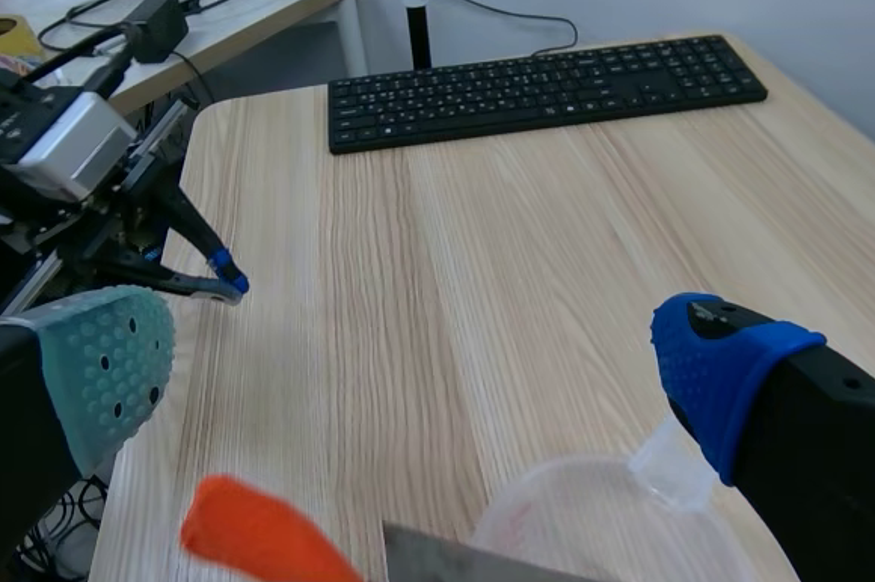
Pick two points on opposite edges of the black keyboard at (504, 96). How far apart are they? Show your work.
Physical span ≈ 41.2 cm
Edge pixels: (329, 118), (745, 66)
Span in pixels = √((745 - 329)² + (118 - 66)²) = 419 px
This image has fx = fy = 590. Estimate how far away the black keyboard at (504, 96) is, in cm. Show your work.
Distance from the camera = focal length × physical span / span in pixels = 590 × 41.2 / 419 = 58.0 cm
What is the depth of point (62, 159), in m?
0.236
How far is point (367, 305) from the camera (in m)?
0.406
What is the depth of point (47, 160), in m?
0.231
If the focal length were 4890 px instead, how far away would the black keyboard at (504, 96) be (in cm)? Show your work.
Distance from the camera = focal length × physical span / span in pixels = 4890 × 41.2 / 419 = 480.8 cm
